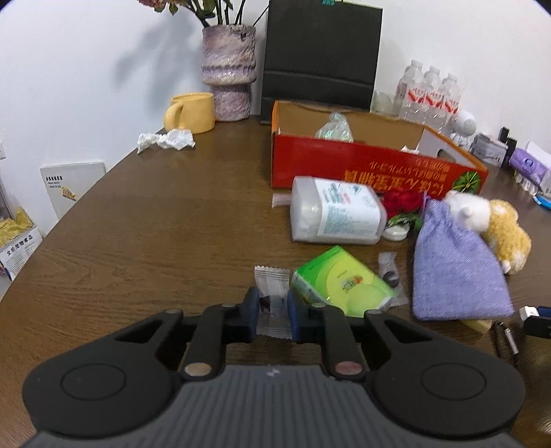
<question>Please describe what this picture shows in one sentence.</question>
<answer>A dark gripper reaches over a wooden table on which a box, a vase, a mug, bottles and various other items are placed, with chairs behind it.</answer>
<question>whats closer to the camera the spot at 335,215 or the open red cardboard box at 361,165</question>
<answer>The spot at 335,215</answer>
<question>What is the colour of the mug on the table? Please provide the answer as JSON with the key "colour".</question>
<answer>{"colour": "yellow"}</answer>
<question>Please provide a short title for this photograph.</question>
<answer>Gripper Above a Cluttered Wooden Table</answer>
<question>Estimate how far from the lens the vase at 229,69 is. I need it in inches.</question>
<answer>19.1 inches</answer>
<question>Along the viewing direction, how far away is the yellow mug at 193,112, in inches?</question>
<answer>18.3 inches</answer>
